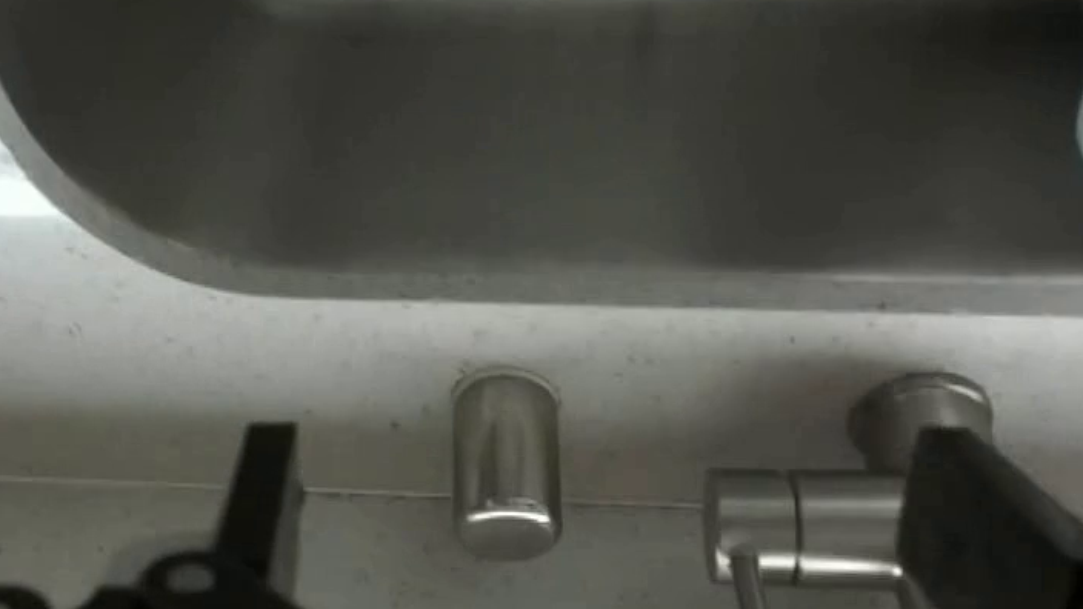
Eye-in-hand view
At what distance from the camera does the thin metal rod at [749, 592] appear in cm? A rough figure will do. 40 cm
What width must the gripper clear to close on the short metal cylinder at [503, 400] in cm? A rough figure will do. 4 cm
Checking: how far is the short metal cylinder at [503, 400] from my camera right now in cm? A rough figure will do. 46 cm
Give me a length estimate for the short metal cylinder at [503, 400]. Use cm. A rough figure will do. 8 cm
